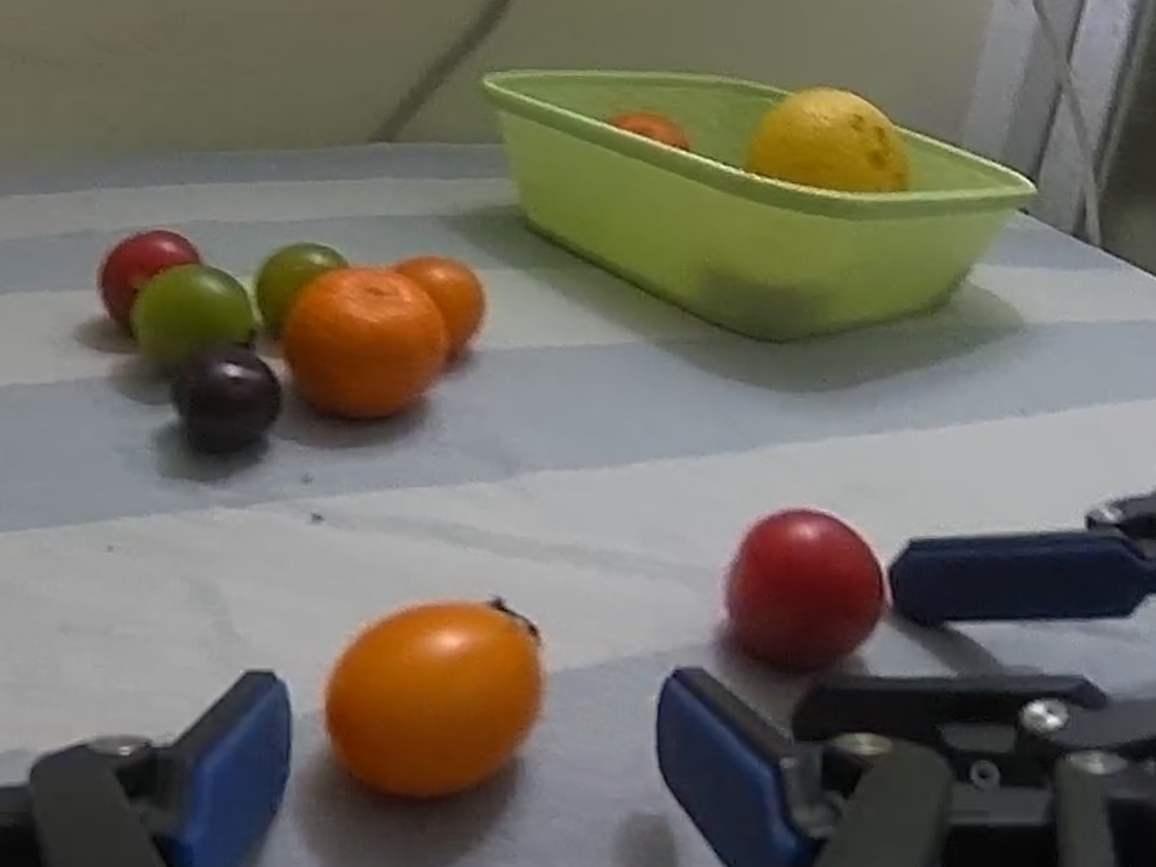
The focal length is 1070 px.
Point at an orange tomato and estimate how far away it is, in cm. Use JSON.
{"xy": [436, 698], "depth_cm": 15.2}
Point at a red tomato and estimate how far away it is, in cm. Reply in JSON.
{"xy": [804, 588], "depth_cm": 18.8}
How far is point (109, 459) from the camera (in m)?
0.23
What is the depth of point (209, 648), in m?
0.19
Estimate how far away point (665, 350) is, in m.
0.32
